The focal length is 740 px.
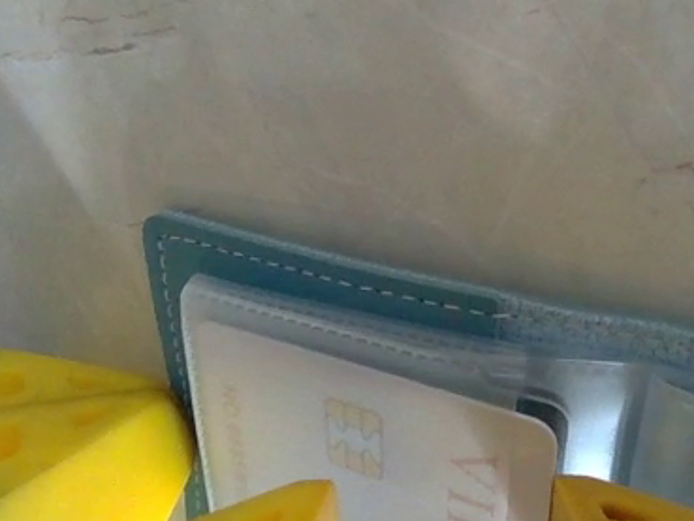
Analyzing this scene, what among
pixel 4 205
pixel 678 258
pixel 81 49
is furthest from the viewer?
pixel 4 205

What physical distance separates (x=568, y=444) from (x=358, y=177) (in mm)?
44

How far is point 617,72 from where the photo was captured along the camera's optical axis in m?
0.078

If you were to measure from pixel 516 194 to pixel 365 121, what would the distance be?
2.2 cm

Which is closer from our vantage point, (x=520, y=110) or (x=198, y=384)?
(x=520, y=110)

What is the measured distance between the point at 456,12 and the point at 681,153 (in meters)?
0.030

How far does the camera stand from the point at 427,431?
0.311ft

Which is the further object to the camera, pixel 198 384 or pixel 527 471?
pixel 198 384

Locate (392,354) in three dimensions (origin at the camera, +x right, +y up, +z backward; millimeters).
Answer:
(6, -12, -94)

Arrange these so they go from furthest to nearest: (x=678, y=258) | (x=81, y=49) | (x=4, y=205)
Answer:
(x=4, y=205)
(x=81, y=49)
(x=678, y=258)

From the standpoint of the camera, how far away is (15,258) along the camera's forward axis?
0.462 feet

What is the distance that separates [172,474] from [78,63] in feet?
0.218

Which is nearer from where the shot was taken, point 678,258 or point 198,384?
point 678,258

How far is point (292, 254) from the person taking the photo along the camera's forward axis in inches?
4.13

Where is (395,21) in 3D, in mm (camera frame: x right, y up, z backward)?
(6, 29, -87)

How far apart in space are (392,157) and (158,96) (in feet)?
0.122

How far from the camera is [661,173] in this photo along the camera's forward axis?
8.0cm

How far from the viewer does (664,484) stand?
8.8cm

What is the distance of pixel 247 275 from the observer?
108mm

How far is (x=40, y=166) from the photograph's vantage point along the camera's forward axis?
128 mm

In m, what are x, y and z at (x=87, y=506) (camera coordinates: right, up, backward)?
(-0.036, -0.035, -0.109)

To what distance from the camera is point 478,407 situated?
0.090 metres
